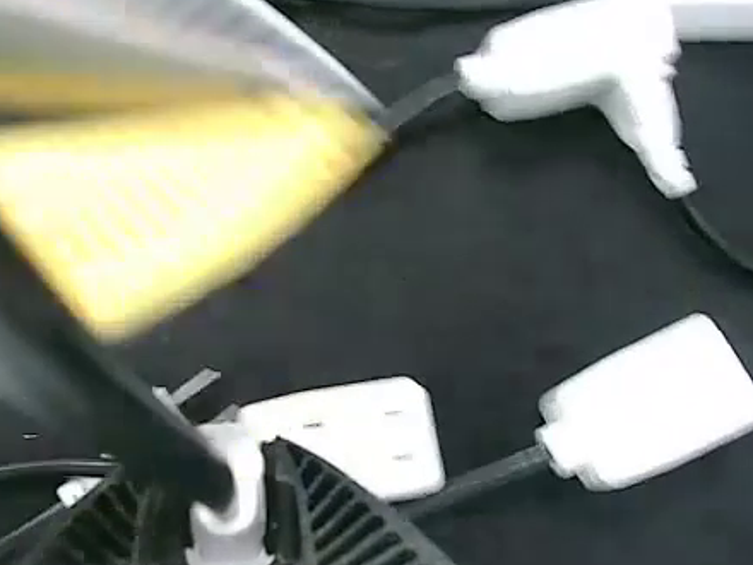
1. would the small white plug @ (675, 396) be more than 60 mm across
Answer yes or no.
no
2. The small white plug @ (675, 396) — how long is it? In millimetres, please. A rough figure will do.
55 mm
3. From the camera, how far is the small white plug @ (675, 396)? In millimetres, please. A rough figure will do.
203 mm
